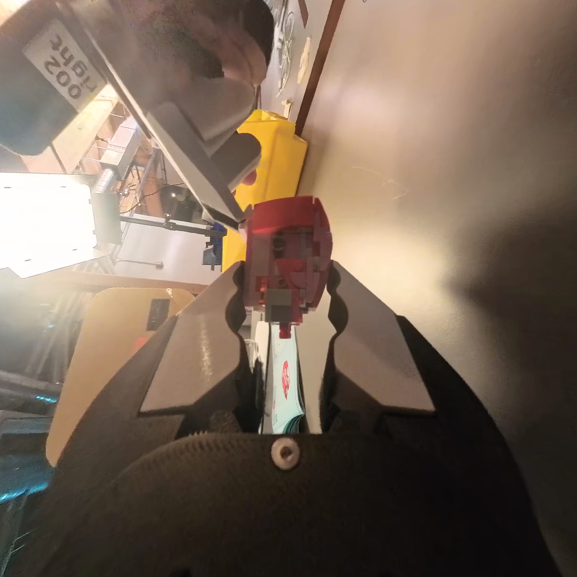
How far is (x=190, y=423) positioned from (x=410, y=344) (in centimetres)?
7.0

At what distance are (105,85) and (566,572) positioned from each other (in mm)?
333

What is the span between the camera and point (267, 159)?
13.81 inches

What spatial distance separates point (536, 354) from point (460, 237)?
0.184 ft

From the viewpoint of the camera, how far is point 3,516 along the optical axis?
275.9cm

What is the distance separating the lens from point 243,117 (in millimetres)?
132

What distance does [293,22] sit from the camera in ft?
1.789

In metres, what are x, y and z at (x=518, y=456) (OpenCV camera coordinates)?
(0.079, 0.057, 0.083)

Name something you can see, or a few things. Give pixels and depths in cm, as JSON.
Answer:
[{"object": "lit panel lamp", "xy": [47, 221], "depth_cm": 68.5}, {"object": "dark housing", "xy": [28, 103], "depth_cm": 14.8}, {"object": "grey label", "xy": [62, 70], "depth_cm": 15.4}]

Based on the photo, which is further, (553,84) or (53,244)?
(53,244)

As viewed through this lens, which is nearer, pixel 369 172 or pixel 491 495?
pixel 491 495

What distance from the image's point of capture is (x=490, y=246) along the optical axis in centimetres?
10.0

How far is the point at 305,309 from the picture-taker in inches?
4.90

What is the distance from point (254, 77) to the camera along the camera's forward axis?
171 mm

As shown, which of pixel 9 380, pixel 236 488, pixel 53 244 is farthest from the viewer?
pixel 9 380

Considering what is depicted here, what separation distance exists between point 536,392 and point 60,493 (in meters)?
0.131

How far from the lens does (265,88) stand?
1.011 m

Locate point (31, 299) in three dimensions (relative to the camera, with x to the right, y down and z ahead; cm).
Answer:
(-289.0, 12.3, 272.1)
